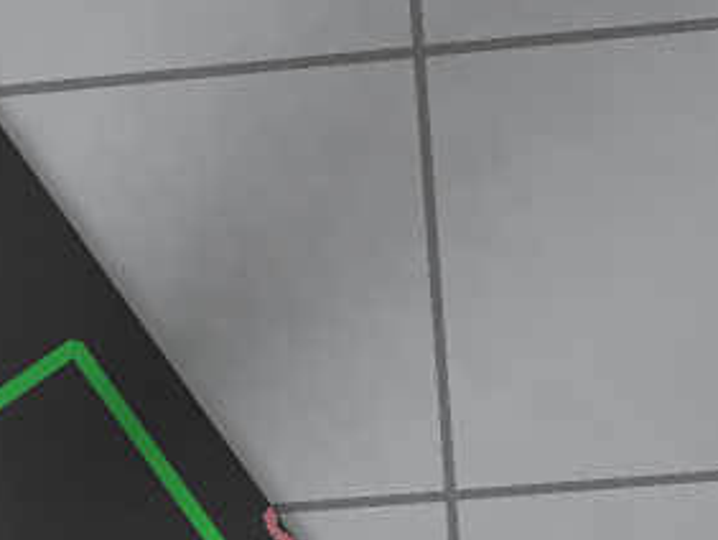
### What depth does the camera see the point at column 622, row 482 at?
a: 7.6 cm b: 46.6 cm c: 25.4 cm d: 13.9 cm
d

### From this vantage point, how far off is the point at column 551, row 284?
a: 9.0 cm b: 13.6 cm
b

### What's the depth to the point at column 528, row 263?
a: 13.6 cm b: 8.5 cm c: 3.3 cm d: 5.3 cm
a

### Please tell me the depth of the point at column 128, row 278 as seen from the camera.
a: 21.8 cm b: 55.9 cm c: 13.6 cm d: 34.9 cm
c

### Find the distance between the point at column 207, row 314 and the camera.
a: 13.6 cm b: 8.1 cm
a

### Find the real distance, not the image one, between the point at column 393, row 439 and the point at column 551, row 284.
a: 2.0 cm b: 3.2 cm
a

